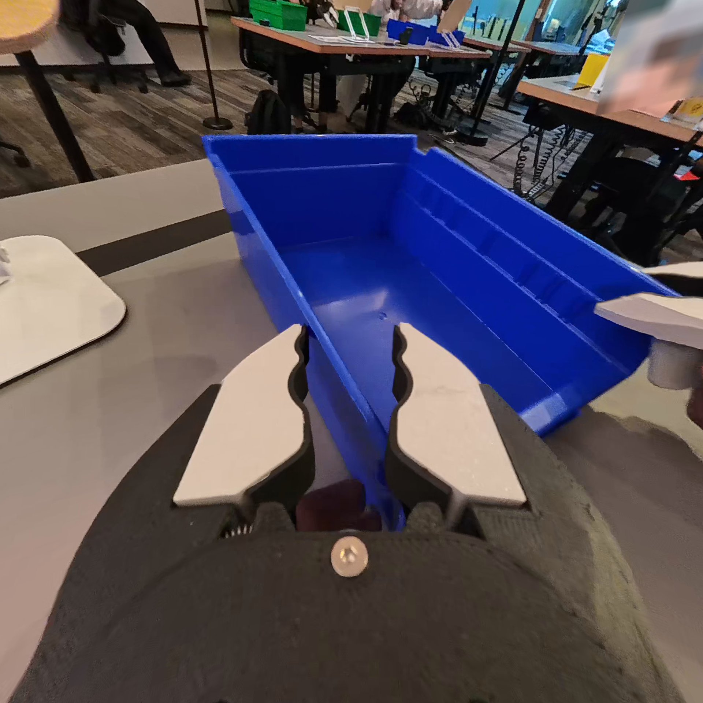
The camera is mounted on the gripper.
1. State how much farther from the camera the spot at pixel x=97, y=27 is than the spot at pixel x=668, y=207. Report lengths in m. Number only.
1.17
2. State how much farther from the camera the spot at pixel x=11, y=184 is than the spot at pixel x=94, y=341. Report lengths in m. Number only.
1.37
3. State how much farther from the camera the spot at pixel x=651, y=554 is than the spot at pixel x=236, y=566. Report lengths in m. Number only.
0.13
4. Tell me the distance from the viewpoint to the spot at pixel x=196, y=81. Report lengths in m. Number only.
3.37
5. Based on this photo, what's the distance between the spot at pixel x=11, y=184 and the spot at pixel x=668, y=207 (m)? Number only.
3.36
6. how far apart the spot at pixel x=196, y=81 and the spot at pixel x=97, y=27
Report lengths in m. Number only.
0.94
